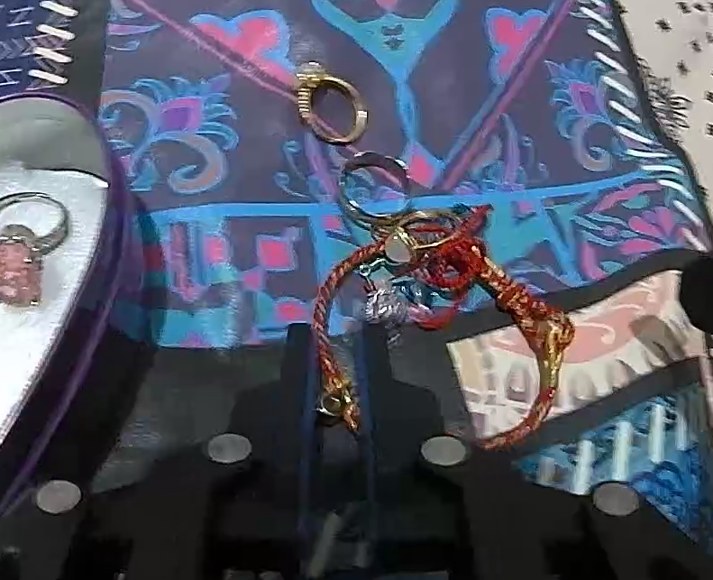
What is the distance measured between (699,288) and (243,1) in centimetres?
15.3

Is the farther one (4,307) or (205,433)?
(205,433)

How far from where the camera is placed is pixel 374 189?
0.151 metres

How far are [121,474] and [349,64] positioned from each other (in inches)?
5.08

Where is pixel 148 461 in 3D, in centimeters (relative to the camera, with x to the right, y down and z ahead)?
(-4.3, 3.8, 10.8)

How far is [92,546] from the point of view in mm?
67

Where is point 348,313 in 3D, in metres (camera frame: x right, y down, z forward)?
(-0.002, 0.006, 0.136)

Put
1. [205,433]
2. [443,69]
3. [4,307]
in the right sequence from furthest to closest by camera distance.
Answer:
1. [443,69]
2. [205,433]
3. [4,307]

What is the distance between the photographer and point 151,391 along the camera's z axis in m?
0.115

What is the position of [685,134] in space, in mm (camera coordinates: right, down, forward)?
(131, -56, 185)

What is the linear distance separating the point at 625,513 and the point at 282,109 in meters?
0.133

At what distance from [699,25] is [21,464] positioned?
286mm

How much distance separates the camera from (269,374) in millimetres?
124

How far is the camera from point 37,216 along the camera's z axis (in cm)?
10.2

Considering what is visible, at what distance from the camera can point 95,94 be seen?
0.471 ft

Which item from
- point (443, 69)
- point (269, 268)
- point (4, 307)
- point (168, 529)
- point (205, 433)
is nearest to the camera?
point (168, 529)

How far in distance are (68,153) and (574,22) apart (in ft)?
0.591

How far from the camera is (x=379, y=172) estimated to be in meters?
0.153

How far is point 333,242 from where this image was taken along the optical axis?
0.466 feet

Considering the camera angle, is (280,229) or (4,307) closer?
(4,307)

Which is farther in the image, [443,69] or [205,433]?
[443,69]

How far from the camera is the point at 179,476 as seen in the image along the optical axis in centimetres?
7.8

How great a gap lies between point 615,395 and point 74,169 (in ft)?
0.455
